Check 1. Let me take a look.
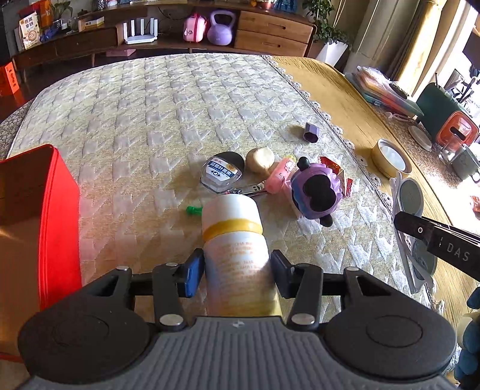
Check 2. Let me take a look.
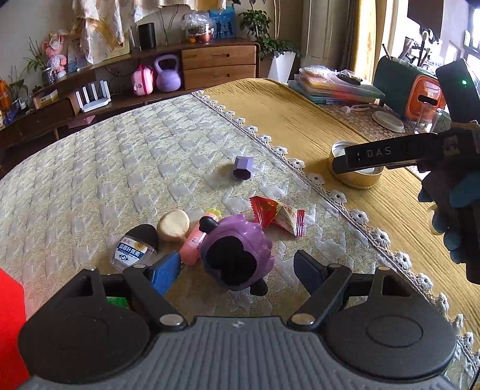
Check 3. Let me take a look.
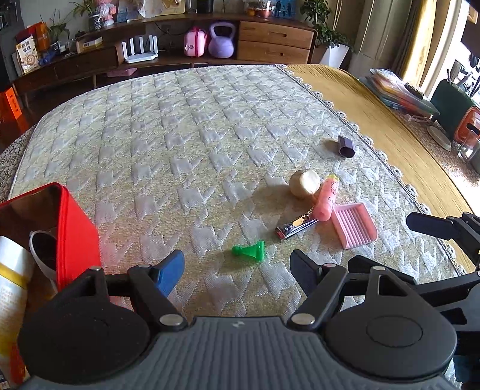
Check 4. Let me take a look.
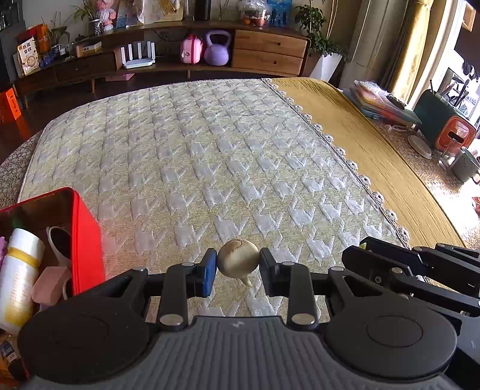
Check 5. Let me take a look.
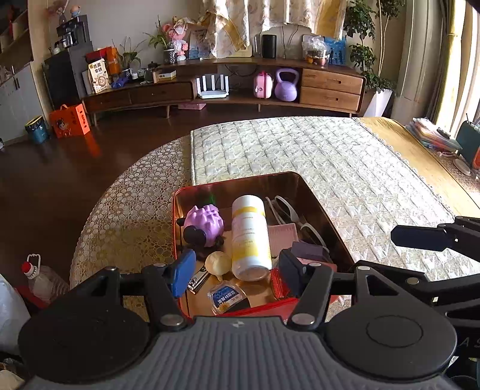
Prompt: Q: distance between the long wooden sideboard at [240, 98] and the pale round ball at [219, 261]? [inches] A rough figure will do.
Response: 66 inches

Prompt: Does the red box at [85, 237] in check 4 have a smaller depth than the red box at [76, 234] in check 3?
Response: no

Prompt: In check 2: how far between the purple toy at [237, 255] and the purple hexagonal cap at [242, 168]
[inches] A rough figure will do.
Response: 5 inches

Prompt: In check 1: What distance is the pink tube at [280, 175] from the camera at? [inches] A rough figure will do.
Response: 9 inches

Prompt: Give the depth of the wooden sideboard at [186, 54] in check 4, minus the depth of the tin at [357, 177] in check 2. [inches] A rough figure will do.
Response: 41 inches

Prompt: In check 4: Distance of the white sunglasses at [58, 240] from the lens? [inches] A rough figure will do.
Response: 6 inches

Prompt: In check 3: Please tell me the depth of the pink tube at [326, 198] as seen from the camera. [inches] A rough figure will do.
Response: 8 inches

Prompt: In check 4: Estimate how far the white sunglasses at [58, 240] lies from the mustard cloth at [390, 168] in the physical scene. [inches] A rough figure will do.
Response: 20 inches

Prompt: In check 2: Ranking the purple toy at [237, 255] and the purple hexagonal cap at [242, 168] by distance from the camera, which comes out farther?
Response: the purple hexagonal cap

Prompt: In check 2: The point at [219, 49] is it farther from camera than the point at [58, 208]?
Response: yes

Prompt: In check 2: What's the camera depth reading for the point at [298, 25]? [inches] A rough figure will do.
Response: 51 inches

